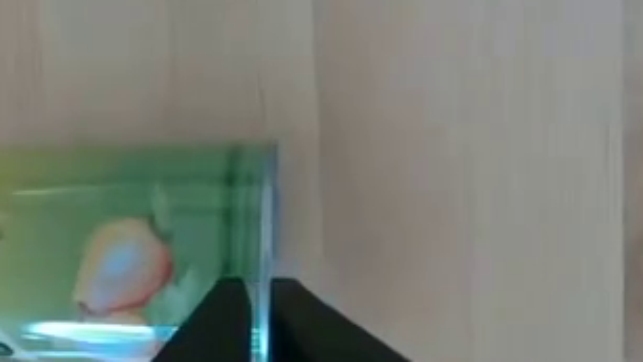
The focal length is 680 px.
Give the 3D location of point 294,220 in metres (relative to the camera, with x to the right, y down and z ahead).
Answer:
(-0.010, 0.014, 0.232)

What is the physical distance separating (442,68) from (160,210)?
0.113m

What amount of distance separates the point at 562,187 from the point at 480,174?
2.5cm

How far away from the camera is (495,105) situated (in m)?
0.231

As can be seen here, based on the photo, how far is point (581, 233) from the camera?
235 millimetres

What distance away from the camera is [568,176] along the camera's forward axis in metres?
0.233

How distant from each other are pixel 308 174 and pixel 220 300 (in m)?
0.141

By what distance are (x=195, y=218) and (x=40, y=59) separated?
10.9 centimetres

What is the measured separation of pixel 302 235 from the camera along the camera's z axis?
23.2 centimetres

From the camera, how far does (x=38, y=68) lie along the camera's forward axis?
22.5 centimetres

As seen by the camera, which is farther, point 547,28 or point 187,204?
point 547,28

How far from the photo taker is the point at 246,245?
0.156 meters

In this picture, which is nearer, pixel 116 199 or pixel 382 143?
pixel 116 199

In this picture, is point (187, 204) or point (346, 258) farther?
point (346, 258)

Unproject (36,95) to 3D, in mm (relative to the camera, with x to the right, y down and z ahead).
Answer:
(-100, -30, 225)

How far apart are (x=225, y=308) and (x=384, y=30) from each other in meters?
0.157

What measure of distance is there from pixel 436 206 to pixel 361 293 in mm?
38

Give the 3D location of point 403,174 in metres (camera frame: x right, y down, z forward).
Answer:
(0.025, -0.002, 0.232)

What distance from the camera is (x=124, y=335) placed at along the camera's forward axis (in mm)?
155

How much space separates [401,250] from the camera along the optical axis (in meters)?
0.234

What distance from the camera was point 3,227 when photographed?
158mm
